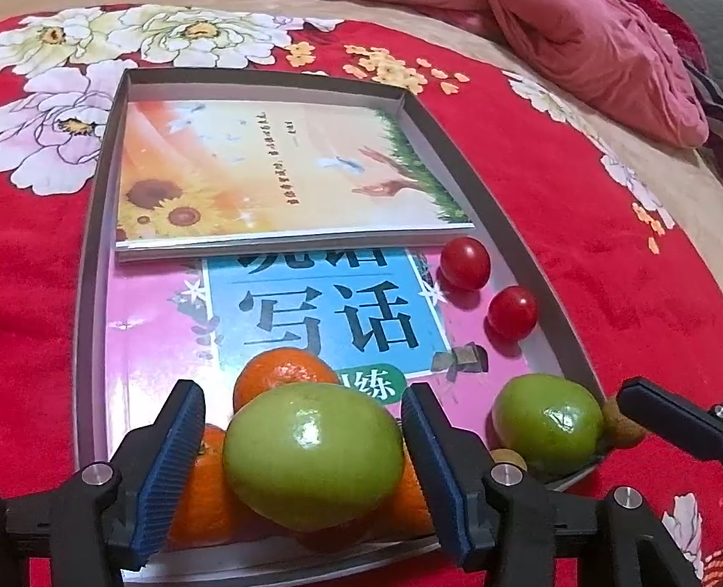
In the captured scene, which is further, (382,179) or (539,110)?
(539,110)

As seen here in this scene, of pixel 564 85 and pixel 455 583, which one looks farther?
pixel 564 85

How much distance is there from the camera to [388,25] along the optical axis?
0.531m

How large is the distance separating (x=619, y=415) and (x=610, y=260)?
0.192 m

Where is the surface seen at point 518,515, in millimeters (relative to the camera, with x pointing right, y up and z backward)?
(30, -41, -69)

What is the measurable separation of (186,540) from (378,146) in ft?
0.876

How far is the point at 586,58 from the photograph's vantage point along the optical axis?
531 millimetres

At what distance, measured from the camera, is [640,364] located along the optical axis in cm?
25.7

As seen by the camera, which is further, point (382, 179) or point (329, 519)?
point (382, 179)

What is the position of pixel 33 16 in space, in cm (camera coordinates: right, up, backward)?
(-33.1, 29.1, -27.6)

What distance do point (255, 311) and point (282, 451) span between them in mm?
103

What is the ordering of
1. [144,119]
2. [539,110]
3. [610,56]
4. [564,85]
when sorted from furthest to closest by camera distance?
[564,85]
[610,56]
[539,110]
[144,119]

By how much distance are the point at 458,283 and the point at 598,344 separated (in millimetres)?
115

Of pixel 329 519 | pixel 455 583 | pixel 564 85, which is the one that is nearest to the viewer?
pixel 329 519

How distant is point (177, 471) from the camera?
0.088 metres

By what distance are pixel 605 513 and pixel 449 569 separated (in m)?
0.108

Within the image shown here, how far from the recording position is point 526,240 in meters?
0.287

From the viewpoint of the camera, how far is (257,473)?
0.096 m

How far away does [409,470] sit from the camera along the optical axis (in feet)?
0.436

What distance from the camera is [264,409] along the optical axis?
10.2 cm

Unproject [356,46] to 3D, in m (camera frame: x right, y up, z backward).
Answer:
(0.002, 0.259, -0.399)

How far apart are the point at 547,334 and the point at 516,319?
2.5 centimetres

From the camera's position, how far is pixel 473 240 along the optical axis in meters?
0.234
